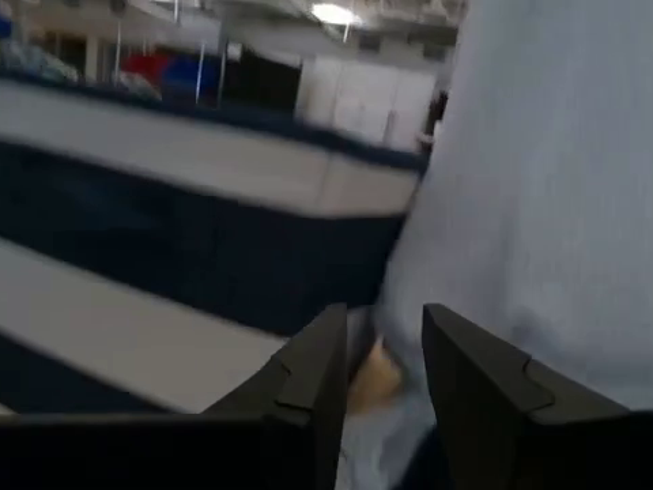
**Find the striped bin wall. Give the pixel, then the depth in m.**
column 131, row 232, 0.227 m

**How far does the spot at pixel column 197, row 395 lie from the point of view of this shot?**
0.243 m.

